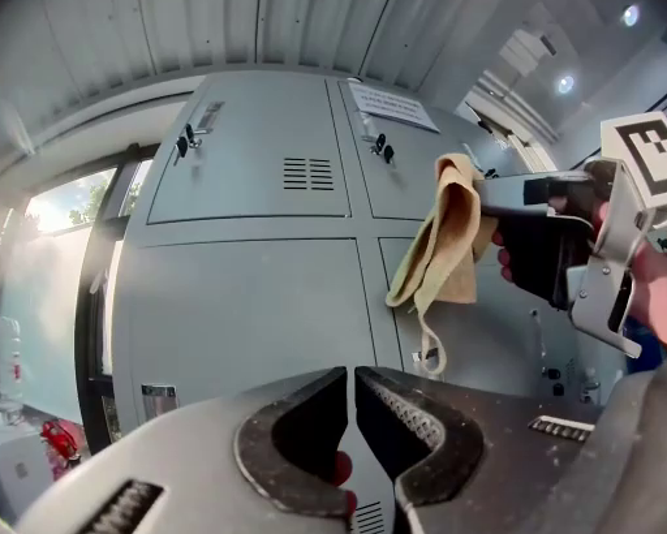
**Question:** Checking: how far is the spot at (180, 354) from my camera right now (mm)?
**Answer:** 157

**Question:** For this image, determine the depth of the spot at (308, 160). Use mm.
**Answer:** 268

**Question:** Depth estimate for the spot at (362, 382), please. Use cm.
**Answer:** 9.1

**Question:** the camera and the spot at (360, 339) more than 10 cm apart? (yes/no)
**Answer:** Yes.

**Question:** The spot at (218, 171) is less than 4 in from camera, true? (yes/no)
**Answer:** No.

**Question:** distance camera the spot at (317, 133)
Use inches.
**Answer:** 11.6

